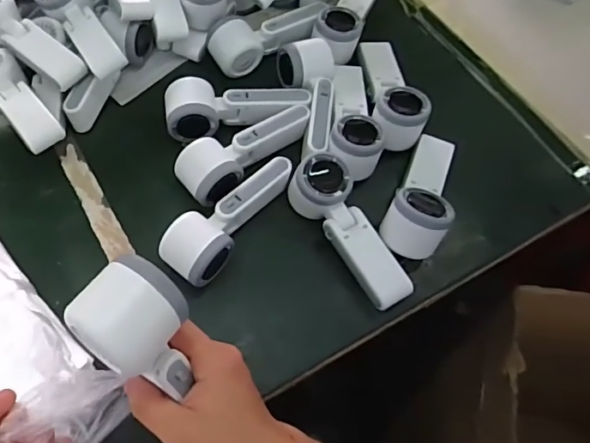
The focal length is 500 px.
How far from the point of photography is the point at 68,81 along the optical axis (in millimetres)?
516

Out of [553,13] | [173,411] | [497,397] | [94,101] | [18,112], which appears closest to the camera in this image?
[173,411]

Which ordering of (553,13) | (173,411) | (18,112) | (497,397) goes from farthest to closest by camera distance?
(553,13)
(497,397)
(18,112)
(173,411)

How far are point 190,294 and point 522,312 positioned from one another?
3.421ft

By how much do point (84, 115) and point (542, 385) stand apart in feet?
4.13

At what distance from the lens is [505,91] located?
2.258ft

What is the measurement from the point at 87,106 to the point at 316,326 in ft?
1.15

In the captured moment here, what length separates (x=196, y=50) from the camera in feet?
2.00

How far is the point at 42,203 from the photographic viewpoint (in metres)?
0.50

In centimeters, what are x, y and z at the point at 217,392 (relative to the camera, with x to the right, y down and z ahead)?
(-5.2, 11.0, 31.7)

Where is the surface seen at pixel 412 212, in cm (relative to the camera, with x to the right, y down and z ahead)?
(10.9, -0.9, 50.7)

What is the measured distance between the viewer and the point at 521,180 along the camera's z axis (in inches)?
23.42

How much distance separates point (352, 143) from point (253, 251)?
156 mm

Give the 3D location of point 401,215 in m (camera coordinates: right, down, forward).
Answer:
(0.103, -0.006, 0.526)

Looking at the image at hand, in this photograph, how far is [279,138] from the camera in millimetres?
562

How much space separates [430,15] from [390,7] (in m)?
0.06

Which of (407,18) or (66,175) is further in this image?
(407,18)

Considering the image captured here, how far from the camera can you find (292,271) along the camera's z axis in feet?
1.74

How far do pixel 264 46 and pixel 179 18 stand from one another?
0.364 ft

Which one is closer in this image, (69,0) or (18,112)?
(18,112)

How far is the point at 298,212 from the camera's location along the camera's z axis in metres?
0.54

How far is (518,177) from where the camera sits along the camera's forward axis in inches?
23.54

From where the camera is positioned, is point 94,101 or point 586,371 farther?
point 586,371
